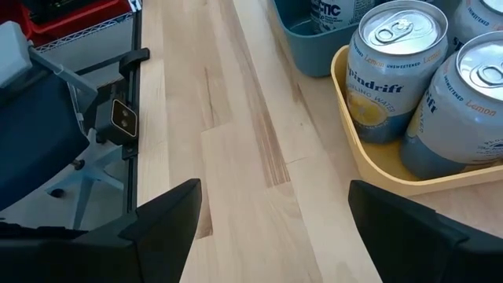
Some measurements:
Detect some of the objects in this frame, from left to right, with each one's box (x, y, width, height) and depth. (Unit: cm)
1. blue office chair: [0, 22, 123, 207]; 99.4 cm
2. red plastic bin: [22, 0, 108, 40]; 153.5 cm
3. metal wire shelf: [37, 13, 96, 40]; 158.6 cm
4. blue plastic bin: [272, 0, 86, 77]; 27.9 cm
5. yellow plastic bin: [331, 46, 172, 150]; 25.3 cm
6. spindrift can: [346, 1, 101, 143]; 17.0 cm
7. spindrift can: [401, 31, 102, 148]; 15.8 cm

